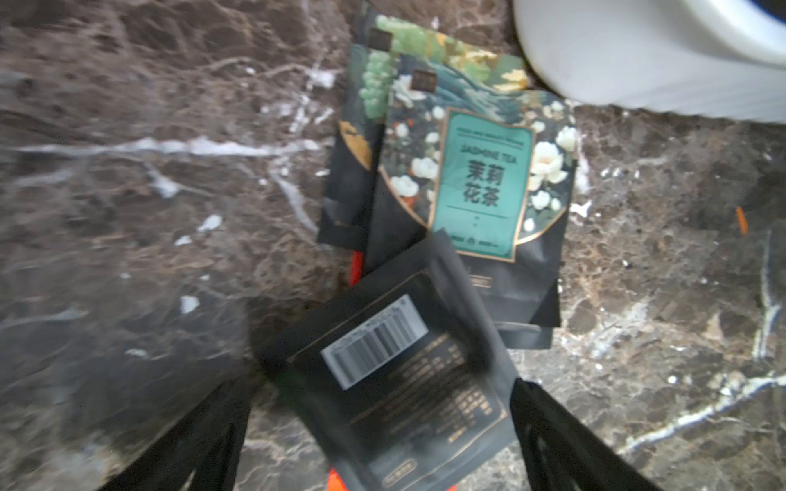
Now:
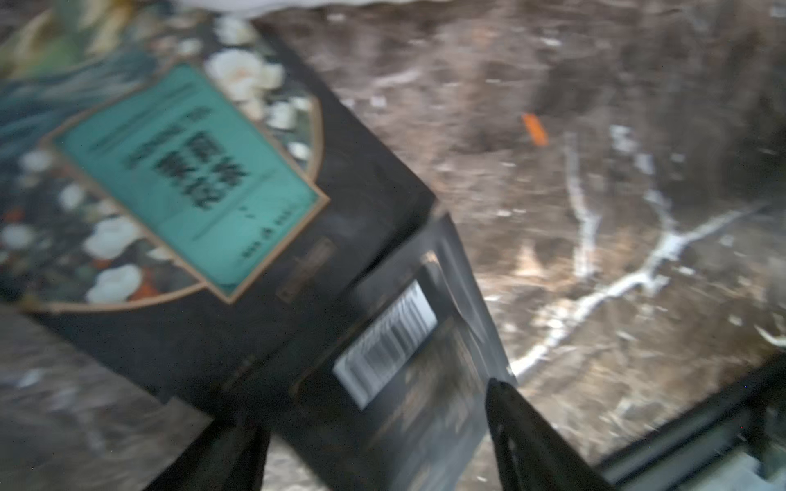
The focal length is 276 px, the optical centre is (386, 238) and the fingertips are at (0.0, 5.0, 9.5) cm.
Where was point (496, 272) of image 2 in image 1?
[687, 327]
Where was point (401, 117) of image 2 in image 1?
[648, 188]
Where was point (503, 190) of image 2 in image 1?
[707, 261]
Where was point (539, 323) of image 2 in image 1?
[713, 386]
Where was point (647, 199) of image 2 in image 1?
out of view
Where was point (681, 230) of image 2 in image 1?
out of view
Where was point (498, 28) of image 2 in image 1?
[729, 139]
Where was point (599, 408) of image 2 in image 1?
out of view
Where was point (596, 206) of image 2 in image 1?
[777, 297]
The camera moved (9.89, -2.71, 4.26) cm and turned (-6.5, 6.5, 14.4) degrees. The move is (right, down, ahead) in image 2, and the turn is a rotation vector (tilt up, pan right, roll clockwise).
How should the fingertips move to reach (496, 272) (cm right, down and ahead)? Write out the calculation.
Match in image 1: (687, 327)
Lens distortion: small
Without the rotation = (687, 327) rotated by (6.5, -6.5, -14.4) degrees = (630, 222)
Parallax in x = 630 - 496 = 134 px
Pixels from centre = 630 - 386 = 244 px
Depth = (focal length · move right - pixels from centre · move ahead) / parallax = (276 · 9.89 - 244 · 4.26) / 134 = (2729.64 - 1039.44) / 134 = 1690.2 / 134 = 12.6 cm
Right of the camera = (x - centre x) · depth / focal length = (496 - 386) · 12.6 / 276 = 5.0 cm
Down from the camera = (y - centre y) · depth / focal length = (272 - 238) · 12.6 / 276 = 1.6 cm
Offset = (right, down, depth) - fingertips = (5.0, 1.6, 12.6) - (0.0, 5.0, 9.5) = (5.0, -3.4, 3.1) cm
If I closed now, would that point be between the fingertips? no
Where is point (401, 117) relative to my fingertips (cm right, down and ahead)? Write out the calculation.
Match in image 1: (648, 188)
Lens distortion: small
Without the rotation = (648, 188) rotated by (6.5, -6.5, -14.4) degrees = (580, 104)
Parallax in x = 580 - 401 = 179 px
Pixels from centre = 580 - 386 = 194 px
Depth = (focal length · move right - pixels from centre · move ahead) / parallax = (276 · 9.89 - 194 · 4.26) / 179 = (2729.64 - 826.44) / 179 = 1903.2 / 179 = 10.6 cm
Right of the camera ≈ 0.6 cm
Down from the camera ≈ -4.3 cm
Offset = (right, down, depth) - fingertips = (0.6, -4.3, 10.6) - (0.0, 5.0, 9.5) = (0.6, -9.3, 1.1) cm
If I closed now, would that point be between the fingertips? no
